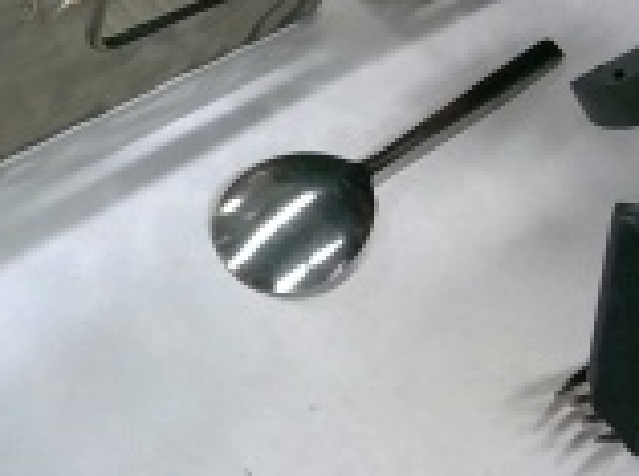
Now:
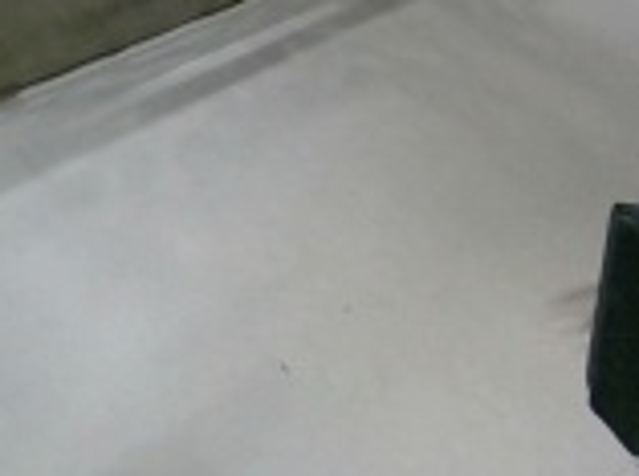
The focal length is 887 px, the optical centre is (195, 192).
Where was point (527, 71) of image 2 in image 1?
[505, 131]
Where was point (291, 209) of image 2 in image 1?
[263, 294]
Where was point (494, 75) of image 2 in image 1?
[473, 137]
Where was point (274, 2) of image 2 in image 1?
[260, 49]
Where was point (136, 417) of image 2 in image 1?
out of view
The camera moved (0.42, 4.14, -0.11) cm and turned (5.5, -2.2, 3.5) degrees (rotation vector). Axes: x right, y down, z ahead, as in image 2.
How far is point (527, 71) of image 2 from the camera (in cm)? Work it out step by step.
In image 1: (505, 131)
Lens distortion: small
Without the rotation = (505, 131) rotated by (-5.5, 2.2, -3.5) degrees = (541, 196)
Parallax in y = 196 - 71 = 125 px
Pixels from centre = 196 - 192 = 4 px
Depth = (focal length * move down - pixels from centre * move ahead) / parallax = (887 * 4.14 - 4 * (-0.11)) / 125 = (3672.18 - (-0.44)) / 125 = 3672.62 / 125 = 29.4 cm
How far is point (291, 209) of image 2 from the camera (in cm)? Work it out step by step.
In image 1: (263, 294)
Lens distortion: small
Without the rotation = (263, 294) rotated by (-5.5, 2.2, -3.5) degrees = (308, 377)
Parallax in y = 377 - 209 = 168 px
Pixels from centre = 377 - 192 = 185 px
Depth = (focal length * move down - pixels from centre * move ahead) / parallax = (887 * 4.14 - 185 * (-0.11)) / 168 = (3672.18 - (-20.35)) / 168 = 3692.53 / 168 = 22.0 cm
